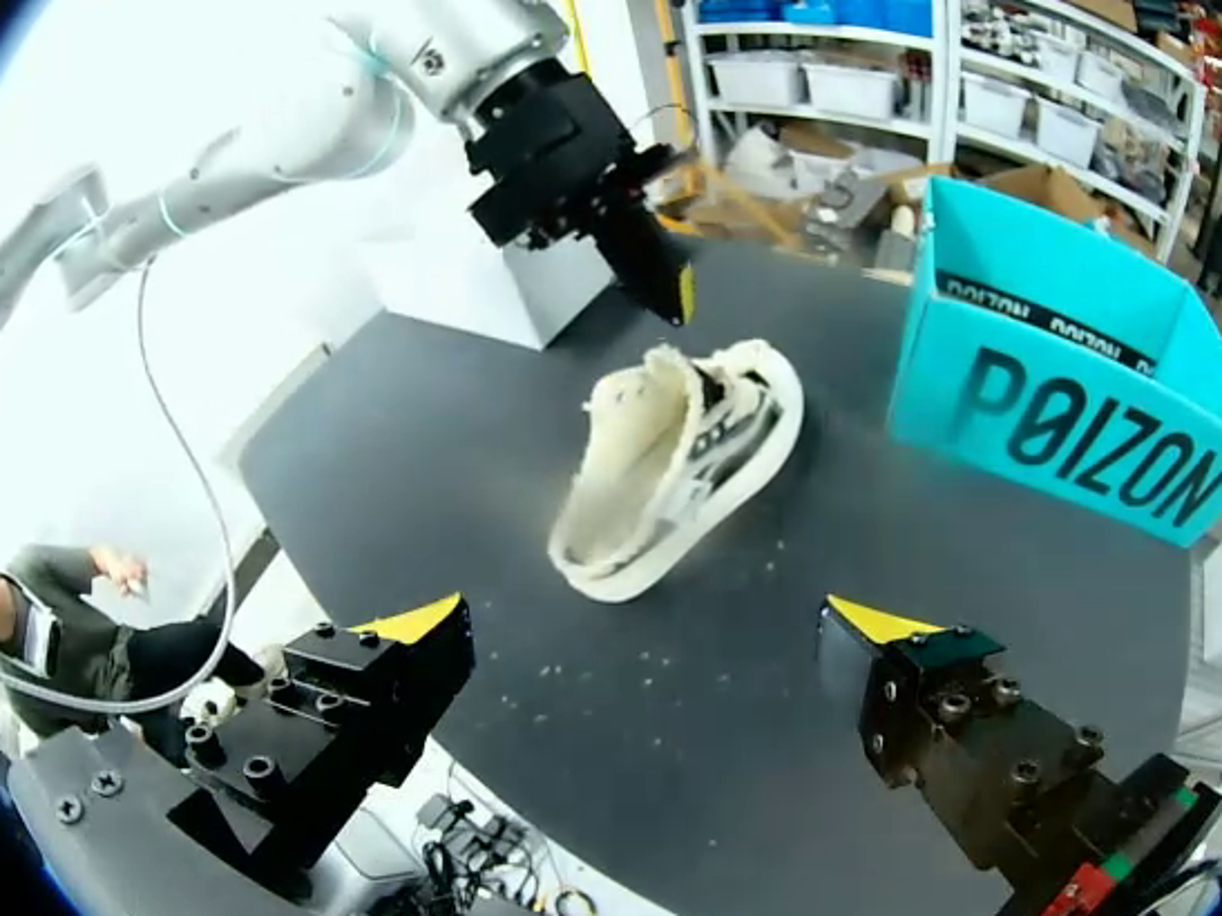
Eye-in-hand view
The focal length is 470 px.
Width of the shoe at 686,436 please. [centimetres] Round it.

14 centimetres.

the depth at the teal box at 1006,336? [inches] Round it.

10 inches.

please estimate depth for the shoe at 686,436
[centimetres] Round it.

29 centimetres.

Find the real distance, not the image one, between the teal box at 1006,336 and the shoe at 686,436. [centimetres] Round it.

24 centimetres.

